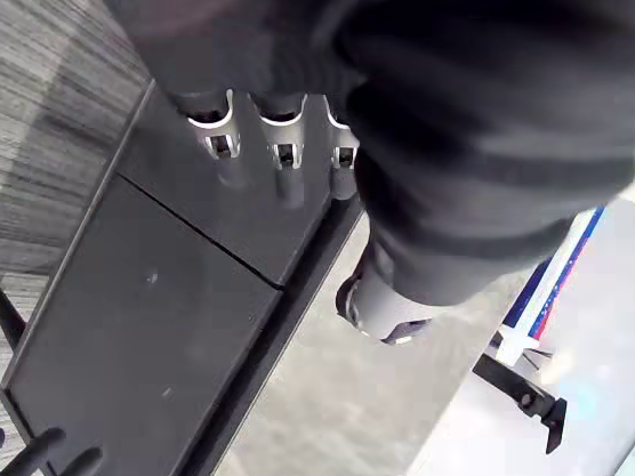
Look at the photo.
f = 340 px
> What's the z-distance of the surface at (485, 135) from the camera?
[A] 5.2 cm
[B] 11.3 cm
A
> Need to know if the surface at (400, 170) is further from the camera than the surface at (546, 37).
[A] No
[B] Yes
B
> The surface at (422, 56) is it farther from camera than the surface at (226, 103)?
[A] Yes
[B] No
B
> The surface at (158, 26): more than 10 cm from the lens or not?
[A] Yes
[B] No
B
